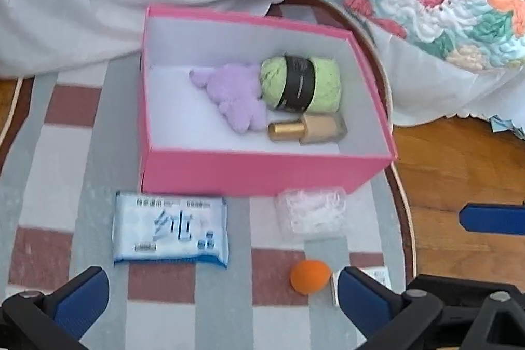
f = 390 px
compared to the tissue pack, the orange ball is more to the right in this shot.
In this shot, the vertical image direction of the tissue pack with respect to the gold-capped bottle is down.
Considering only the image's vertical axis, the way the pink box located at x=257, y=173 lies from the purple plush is down.
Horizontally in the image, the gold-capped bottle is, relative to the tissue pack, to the right.
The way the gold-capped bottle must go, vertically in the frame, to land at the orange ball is down.
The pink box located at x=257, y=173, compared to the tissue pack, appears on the right side in the image.
